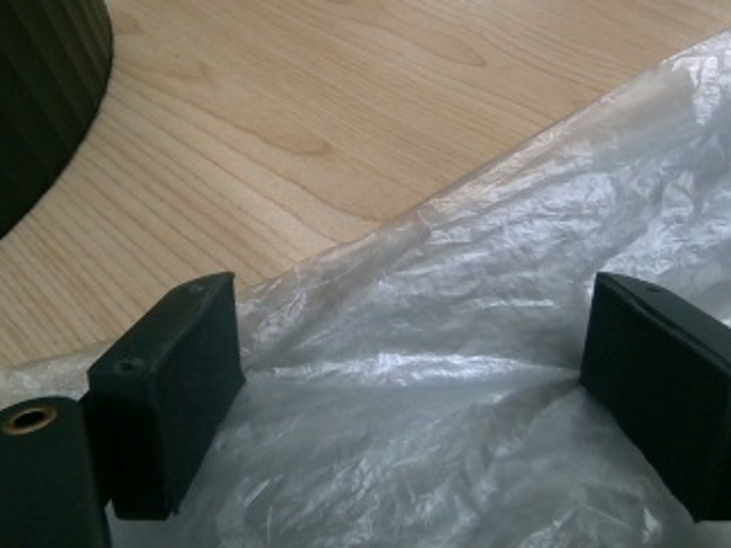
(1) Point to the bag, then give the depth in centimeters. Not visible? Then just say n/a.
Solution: <528, 343>, 10.4cm
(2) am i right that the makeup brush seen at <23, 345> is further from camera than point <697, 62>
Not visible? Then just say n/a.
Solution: n/a
